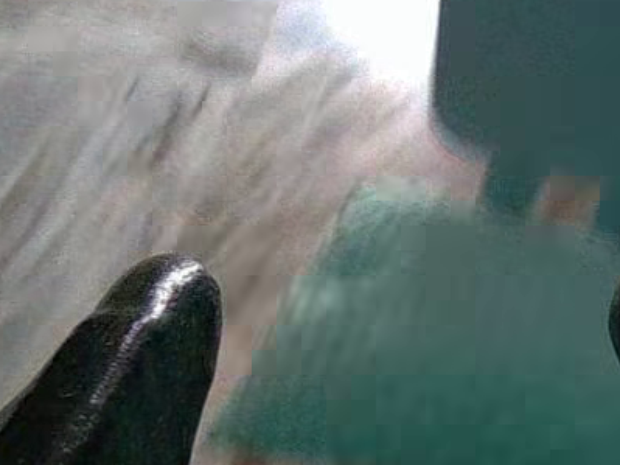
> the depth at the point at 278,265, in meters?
1.029 meters
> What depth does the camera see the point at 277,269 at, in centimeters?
102.4 centimeters
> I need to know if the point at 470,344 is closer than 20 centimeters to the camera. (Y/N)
N
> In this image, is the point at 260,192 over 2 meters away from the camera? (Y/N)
N
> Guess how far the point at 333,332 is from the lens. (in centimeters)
41.3 centimeters
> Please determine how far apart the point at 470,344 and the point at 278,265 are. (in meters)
0.660 meters
